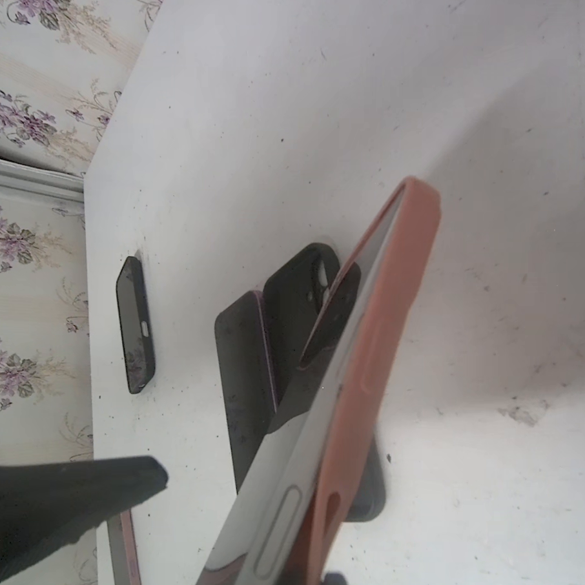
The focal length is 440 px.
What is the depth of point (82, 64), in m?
0.595
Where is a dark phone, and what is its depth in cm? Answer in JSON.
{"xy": [132, 292], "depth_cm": 52.8}
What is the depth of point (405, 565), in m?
0.217
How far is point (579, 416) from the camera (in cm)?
15.7
